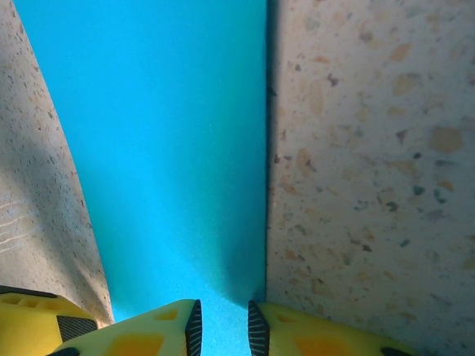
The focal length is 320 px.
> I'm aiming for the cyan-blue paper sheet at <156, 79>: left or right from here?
left
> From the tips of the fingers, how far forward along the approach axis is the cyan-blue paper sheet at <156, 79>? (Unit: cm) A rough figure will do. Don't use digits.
two centimetres
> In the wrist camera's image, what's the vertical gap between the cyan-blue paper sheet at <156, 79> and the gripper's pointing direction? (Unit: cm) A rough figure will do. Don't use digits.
up: six centimetres
